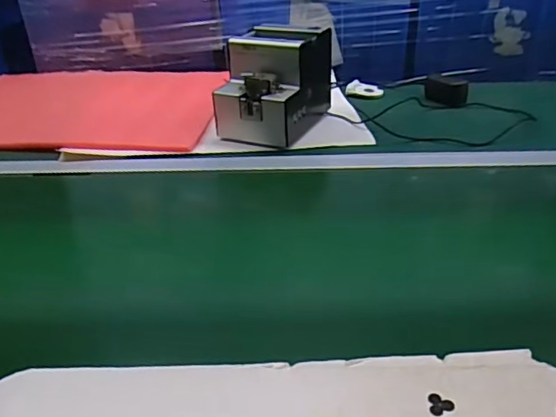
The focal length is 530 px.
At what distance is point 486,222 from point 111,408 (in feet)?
3.287

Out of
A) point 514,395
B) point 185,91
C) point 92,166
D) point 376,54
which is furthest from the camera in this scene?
point 376,54

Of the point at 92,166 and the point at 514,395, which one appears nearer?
the point at 514,395

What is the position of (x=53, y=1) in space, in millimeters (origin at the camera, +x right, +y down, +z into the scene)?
(-457, -421, 1082)

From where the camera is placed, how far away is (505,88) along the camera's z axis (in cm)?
110.1

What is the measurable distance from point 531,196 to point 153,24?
0.877 m

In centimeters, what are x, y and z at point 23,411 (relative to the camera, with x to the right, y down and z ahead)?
(-18.9, 15.0, 39.5)

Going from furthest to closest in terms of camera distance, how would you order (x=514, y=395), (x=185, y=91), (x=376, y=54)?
(x=376, y=54) → (x=185, y=91) → (x=514, y=395)

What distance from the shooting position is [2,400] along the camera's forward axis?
0.404m

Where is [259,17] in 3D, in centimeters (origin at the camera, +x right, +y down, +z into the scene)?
(-3.9, -40.5, 112.5)

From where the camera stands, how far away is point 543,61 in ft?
3.891

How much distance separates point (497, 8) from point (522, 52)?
0.124 metres

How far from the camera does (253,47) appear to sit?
2.645ft

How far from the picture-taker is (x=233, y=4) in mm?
1112

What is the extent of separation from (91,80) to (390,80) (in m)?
0.648

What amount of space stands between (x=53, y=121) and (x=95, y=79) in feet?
0.684

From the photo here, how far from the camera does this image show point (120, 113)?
98.2cm

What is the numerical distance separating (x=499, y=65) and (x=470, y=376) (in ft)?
3.152

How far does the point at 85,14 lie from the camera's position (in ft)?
3.613

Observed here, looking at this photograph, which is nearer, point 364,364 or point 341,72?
point 364,364

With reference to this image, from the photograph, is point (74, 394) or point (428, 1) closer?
point (74, 394)

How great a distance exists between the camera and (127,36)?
1.132 m

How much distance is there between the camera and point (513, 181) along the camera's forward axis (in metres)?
1.150
